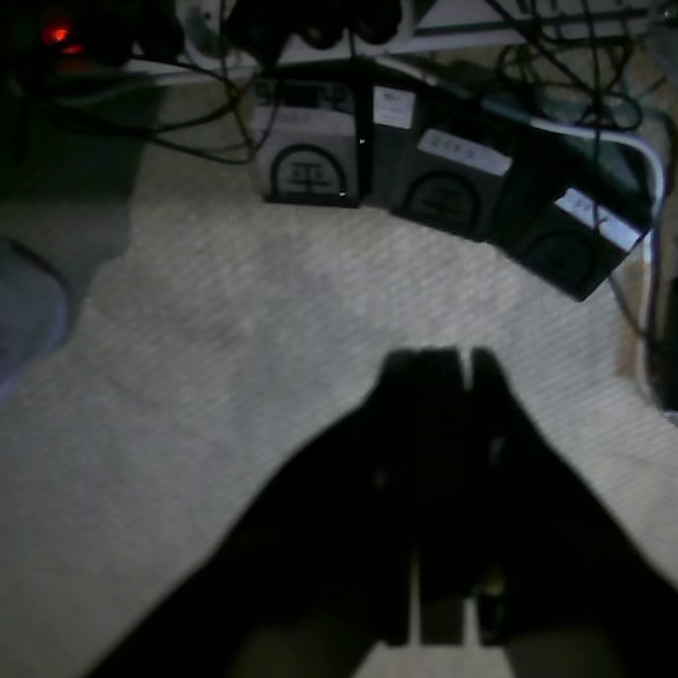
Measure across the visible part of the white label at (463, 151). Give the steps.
Actual span ≈ 7.8 cm
Endpoints: (422, 137), (509, 167)
Span in pixels = √((509 − 422)² + (167 − 137)²) = 92 px
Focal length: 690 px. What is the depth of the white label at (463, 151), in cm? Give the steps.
Depth = focal length × actual span ÷ span in pixels = 690 × 7.8 ÷ 92 = 58.5 cm
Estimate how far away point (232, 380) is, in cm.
75.7
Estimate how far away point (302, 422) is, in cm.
78.2
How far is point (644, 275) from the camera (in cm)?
66.1
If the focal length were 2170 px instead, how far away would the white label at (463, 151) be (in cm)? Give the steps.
Depth = focal length × actual span ÷ span in pixels = 2170 × 7.8 ÷ 92 = 184.0 cm
